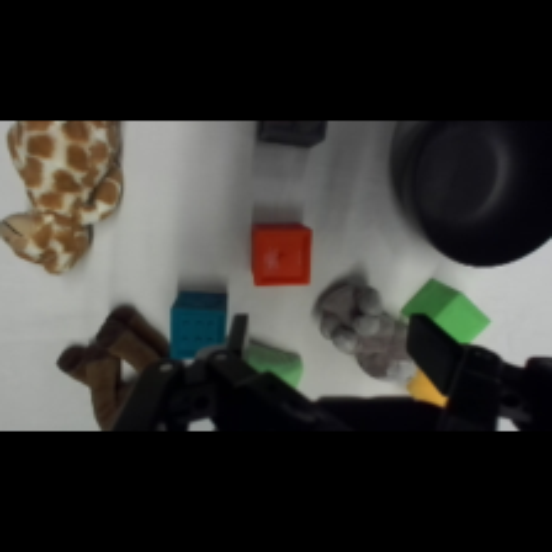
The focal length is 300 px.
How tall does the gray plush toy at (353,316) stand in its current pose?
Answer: 0.070 m
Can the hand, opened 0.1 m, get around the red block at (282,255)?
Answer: Yes
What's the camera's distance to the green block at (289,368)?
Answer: 0.348 m
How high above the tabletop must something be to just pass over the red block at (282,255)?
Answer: 0.053 m
